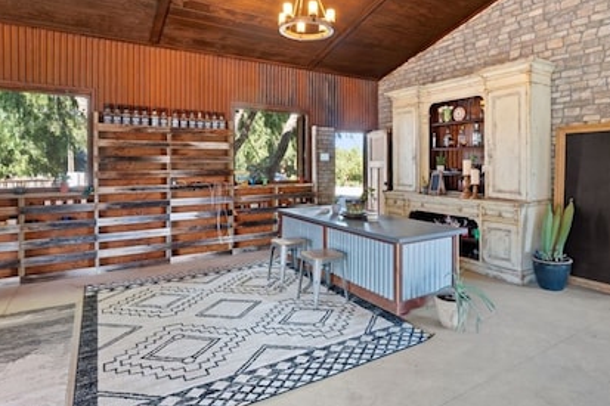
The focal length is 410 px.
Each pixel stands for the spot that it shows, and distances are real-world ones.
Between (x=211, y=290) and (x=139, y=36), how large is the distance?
12.2 feet

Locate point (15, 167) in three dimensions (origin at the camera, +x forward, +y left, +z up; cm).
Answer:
(587, 379, 51)

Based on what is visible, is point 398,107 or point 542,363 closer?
point 542,363

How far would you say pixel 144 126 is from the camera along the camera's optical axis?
6.17 metres

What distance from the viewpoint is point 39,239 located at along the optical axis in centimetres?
581

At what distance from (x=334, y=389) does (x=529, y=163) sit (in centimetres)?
361

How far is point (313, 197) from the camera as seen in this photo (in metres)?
7.56

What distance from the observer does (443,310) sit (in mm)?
3669

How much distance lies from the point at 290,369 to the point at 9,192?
15.4 ft

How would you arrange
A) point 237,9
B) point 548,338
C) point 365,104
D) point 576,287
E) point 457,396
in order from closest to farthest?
point 457,396, point 548,338, point 576,287, point 237,9, point 365,104

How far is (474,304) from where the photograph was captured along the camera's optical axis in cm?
426

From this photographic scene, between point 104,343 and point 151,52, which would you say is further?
point 151,52

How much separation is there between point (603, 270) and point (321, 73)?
17.8 feet

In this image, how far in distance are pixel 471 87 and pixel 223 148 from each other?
154 inches

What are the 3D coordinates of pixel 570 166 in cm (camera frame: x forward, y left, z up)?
(473, -330, 46)

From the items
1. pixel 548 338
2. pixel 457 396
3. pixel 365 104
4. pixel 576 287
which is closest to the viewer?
pixel 457 396

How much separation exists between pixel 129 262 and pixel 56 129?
6.87 ft

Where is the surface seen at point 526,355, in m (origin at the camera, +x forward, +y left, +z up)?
(3.12, -1.72, -1.16)

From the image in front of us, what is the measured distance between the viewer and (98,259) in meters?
6.16

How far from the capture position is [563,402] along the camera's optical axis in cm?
251

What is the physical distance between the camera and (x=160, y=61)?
6.26 m

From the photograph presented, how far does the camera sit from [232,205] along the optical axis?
6.86m

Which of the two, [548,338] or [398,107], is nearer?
[548,338]
